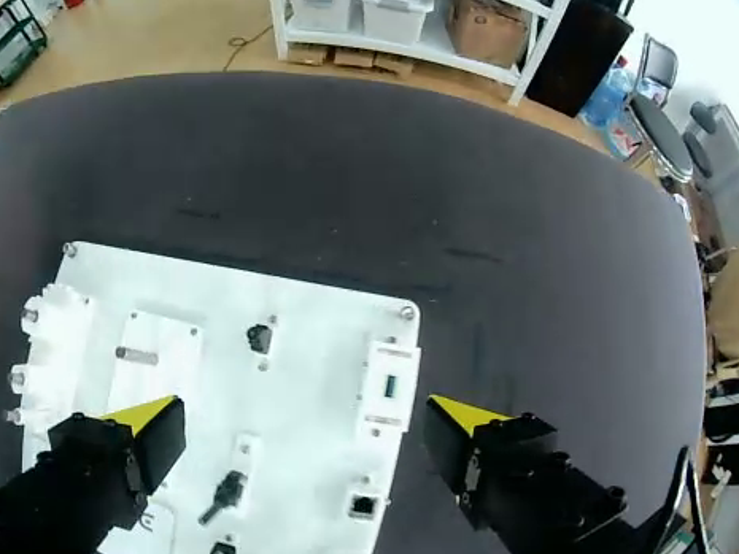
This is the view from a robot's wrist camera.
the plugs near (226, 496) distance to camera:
14.4cm
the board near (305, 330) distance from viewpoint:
21.2cm
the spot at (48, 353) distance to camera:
15.7cm
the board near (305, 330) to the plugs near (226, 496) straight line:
11.5cm
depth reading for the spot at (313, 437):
19.1cm
